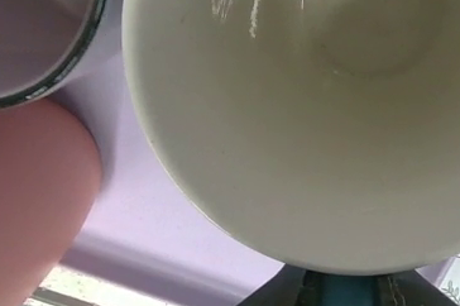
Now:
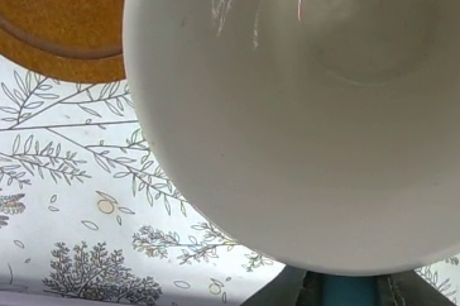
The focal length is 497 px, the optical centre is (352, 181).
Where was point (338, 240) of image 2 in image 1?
moved
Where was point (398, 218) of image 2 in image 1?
moved
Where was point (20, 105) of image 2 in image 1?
out of view
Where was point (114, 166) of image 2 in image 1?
out of view
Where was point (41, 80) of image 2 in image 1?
out of view
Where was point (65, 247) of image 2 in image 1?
out of view
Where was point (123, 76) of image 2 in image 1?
out of view
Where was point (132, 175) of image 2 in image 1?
out of view
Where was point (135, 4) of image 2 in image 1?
moved
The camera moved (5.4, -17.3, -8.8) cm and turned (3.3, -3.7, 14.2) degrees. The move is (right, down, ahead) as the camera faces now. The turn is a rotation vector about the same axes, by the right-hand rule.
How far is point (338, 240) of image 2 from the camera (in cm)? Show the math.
Match in image 1: it moved, so can't triangulate
Depth ≈ 10.6 cm
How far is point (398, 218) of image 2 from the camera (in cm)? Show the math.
Match in image 1: it moved, so can't triangulate
Depth ≈ 10.9 cm
